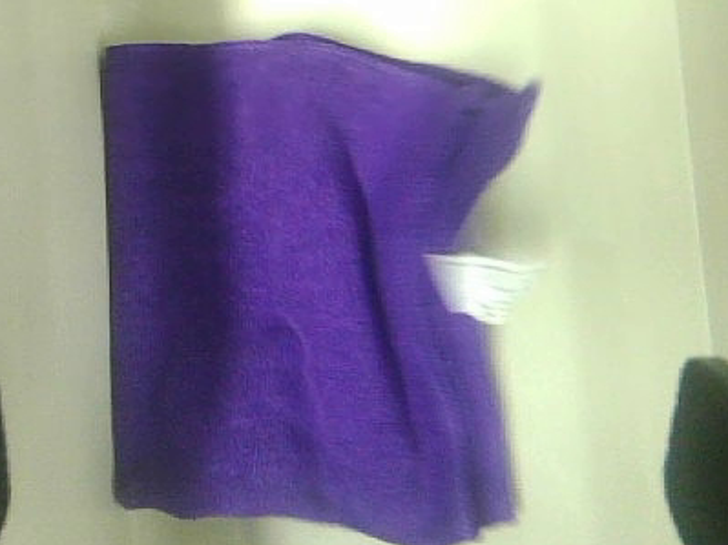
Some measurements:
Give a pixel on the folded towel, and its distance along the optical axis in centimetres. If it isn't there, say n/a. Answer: 303,296, 35 cm
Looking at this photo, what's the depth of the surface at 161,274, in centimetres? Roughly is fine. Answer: 36 cm.
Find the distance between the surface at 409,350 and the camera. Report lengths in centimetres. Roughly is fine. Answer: 34 cm.
